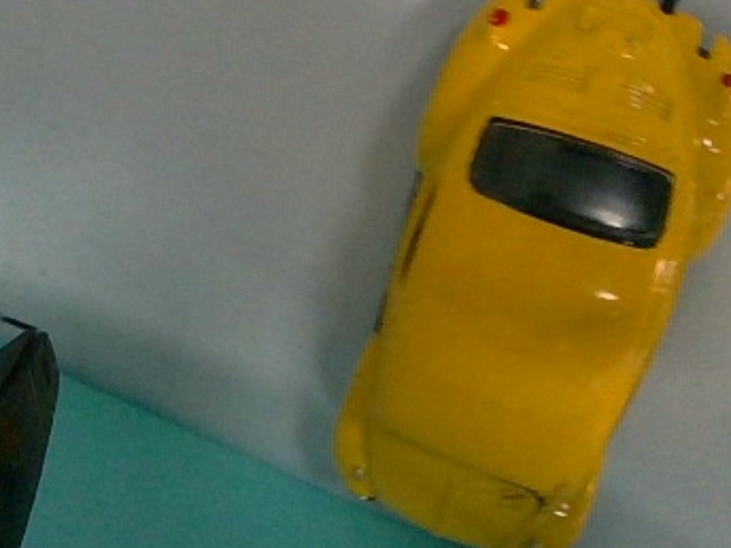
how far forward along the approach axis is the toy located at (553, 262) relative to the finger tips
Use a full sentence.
The approach depth from the fingertips to the toy located at (553, 262) is about 1.0 centimeters.
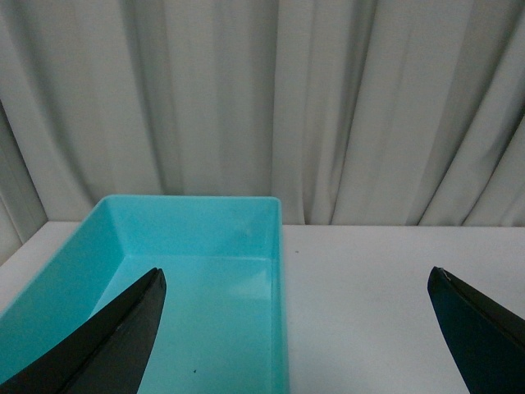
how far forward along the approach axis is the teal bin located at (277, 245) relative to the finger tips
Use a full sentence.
The approach depth from the fingertips to the teal bin located at (277, 245) is about 22.5 centimeters.
